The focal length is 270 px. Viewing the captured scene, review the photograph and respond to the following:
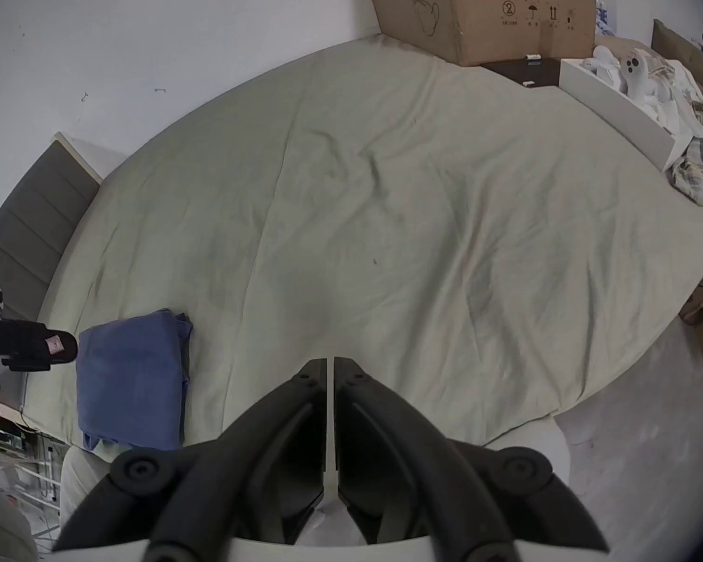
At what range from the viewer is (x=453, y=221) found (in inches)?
10.09

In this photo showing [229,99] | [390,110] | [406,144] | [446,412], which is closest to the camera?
[446,412]

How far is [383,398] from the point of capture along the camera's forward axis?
0.081 meters

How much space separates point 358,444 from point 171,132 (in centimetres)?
113.5

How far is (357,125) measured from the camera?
386 millimetres

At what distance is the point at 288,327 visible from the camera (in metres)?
0.246

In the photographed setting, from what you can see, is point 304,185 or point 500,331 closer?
point 500,331

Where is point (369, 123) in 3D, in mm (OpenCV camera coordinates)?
(33, -254, 381)

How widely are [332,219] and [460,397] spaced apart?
222 mm

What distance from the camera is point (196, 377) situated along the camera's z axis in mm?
241

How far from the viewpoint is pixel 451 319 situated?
8.39 inches

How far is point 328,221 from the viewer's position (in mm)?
298

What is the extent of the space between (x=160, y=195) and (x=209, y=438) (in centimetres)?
52.3

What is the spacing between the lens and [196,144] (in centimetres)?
55.8

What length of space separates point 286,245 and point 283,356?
127 mm

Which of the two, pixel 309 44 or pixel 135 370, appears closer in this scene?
pixel 135 370

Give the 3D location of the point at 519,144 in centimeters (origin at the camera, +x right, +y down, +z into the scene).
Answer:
(23.4, -17.7, 28.5)

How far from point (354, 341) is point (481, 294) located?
0.382 feet

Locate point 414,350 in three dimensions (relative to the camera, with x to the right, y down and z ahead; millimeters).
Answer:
(51, 56, 209)

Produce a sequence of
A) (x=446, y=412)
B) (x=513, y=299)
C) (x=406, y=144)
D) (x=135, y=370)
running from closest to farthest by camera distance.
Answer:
(x=446, y=412) → (x=513, y=299) → (x=135, y=370) → (x=406, y=144)

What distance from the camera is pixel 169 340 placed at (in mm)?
241

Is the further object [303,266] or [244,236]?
[244,236]

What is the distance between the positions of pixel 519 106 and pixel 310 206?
391mm
